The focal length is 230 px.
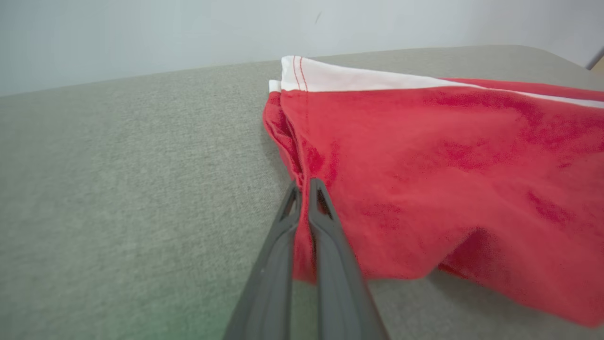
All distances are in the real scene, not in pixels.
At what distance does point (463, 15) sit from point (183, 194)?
25.79 inches

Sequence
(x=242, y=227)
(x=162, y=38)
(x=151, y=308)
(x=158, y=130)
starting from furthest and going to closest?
(x=162, y=38)
(x=158, y=130)
(x=242, y=227)
(x=151, y=308)

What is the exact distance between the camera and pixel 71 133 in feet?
0.441

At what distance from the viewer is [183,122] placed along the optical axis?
0.148m

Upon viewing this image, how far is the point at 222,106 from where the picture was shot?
164mm

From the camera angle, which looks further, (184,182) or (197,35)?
(197,35)

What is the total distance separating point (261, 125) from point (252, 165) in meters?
0.038

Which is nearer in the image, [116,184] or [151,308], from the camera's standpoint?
[151,308]

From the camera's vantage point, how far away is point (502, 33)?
21.44 inches

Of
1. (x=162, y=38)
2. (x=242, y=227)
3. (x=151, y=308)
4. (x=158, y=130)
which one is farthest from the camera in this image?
(x=162, y=38)

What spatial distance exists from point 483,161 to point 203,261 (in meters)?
0.179

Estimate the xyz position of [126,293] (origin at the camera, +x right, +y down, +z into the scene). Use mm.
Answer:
(-64, 41, 80)

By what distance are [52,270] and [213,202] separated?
0.065 m

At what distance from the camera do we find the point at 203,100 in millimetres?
169

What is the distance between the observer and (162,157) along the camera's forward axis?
0.405 ft

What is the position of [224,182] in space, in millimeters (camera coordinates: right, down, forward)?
(-39, 1, 115)

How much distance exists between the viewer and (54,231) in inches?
3.60

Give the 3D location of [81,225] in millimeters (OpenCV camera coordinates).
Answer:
(-96, 20, 95)

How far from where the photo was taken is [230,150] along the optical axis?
0.430ft

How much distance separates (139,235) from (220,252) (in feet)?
0.117

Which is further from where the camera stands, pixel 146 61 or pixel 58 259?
pixel 146 61

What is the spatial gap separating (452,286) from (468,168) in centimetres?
8.5

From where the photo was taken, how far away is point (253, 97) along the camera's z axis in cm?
17.8
